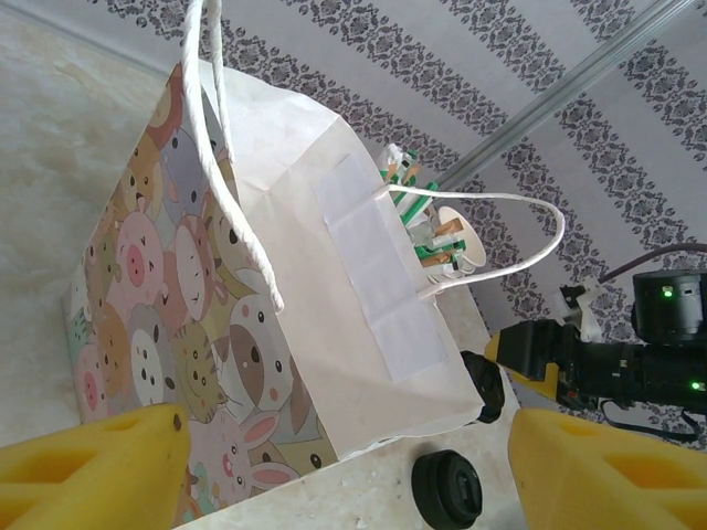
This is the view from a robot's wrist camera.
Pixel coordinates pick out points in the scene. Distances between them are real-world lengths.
Measured point to point, pixel 650,313 and pixel 120,172 are 55.5 cm apart.
The camera is separated from pixel 537,63 by 82.7 cm.
Between pixel 289,256 and pixel 61,197, the distance is 26.5 cm.
The additional distance from the camera to pixel 341,105, beyond pixel 61,197, is 37.3 cm.
From the look of it, pixel 272,88 is 25.9 cm from the camera.
The vector from pixel 537,63 to pixel 272,88 has a length of 75.7 cm.
